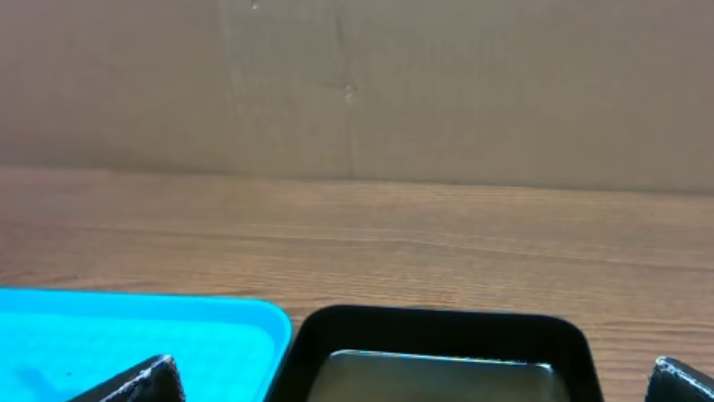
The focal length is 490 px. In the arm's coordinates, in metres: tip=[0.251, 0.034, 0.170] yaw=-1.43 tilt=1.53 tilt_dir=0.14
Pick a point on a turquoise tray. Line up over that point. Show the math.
Turquoise tray: pixel (32, 342)
Going straight down, the gripper lands: below the image
Offset right in the image ≈ -0.298 m
Offset up in the image ≈ 0.214 m
Image right, in the arm's axes = (cos(yaw), sin(yaw)) = (cos(-1.43), sin(-1.43)) = (0.140, -0.990)
Image up, in the arm's axes = (-sin(yaw), cos(yaw)) = (0.990, 0.140)
Move = offset right · image right + offset up · image up = -0.298 · (0.140, -0.990) + 0.214 · (0.990, 0.140) = (0.170, 0.325) m
New position = tip + move = (0.251, 0.034) + (0.170, 0.325) = (0.421, 0.359) m
Length of the move = √(0.170² + 0.325²) = 0.367 m
Lined up before the move (within 0.02 m)? 0.367 ≥ 0.02, so no
